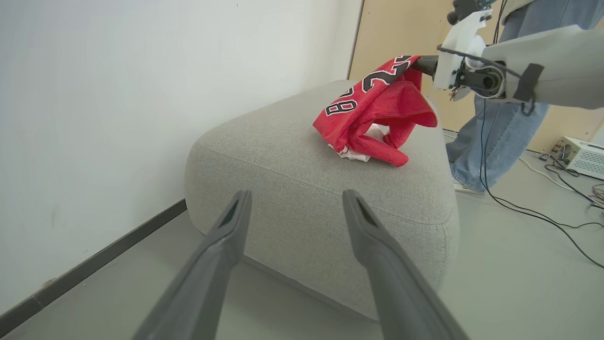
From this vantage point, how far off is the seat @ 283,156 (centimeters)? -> 44.3 centimetres
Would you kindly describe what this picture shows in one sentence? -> A robot arm is holding a piece of red fabric with dark and white markings over a grey upholstered seat beside a white wall, with a person in jeans standing behind and another gripper's fingers in the foreground.
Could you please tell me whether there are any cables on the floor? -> Yes, on the right side.
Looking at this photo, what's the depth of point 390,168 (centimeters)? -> 42.6 centimetres
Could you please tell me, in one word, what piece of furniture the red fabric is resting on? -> Ottoman
